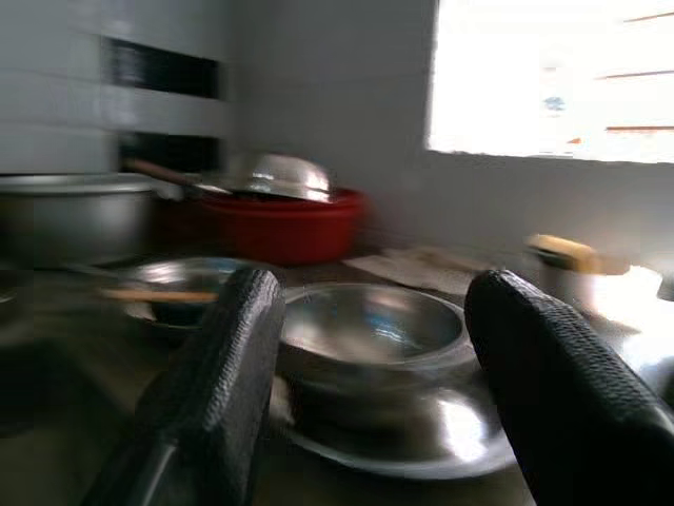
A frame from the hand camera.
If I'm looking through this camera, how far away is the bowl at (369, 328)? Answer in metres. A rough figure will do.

0.32 m

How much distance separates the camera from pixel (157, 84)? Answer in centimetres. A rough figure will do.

100 cm

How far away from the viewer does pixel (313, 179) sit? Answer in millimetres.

740 mm

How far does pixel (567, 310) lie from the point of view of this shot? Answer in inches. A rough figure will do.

3 in

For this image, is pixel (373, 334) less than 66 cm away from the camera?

yes

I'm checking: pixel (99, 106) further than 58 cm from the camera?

yes

